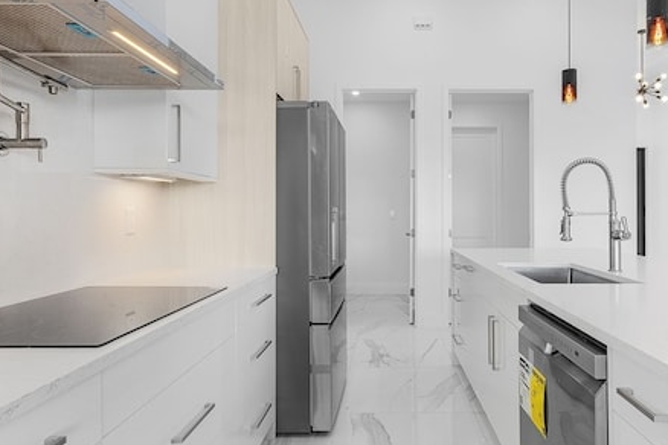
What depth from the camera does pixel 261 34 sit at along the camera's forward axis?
256 centimetres

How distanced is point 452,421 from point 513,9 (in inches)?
152

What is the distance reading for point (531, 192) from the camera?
189 inches

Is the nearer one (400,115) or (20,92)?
(20,92)

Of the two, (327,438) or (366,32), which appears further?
(366,32)

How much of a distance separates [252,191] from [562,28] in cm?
375

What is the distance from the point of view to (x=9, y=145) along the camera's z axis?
1.55m

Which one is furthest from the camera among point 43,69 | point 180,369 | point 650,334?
point 43,69

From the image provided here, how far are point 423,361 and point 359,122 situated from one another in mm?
3896

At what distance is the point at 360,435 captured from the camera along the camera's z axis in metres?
2.59

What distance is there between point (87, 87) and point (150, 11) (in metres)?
0.37

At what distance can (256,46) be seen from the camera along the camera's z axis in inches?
101

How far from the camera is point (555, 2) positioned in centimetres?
464

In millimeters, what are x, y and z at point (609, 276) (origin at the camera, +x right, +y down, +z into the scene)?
(1135, 223, 1995)

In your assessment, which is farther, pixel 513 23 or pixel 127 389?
pixel 513 23

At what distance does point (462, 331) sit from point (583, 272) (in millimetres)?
1034

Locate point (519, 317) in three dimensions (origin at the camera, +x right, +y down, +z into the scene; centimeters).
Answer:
(65, 33, 172)

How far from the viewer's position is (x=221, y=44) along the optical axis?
257cm

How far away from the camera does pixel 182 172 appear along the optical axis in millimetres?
2075

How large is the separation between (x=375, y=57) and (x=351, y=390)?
311 centimetres

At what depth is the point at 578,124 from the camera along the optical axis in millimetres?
4670

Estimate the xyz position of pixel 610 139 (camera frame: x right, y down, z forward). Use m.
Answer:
(2.66, -0.80, 4.63)

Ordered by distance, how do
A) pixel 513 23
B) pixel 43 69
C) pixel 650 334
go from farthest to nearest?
pixel 513 23, pixel 43 69, pixel 650 334
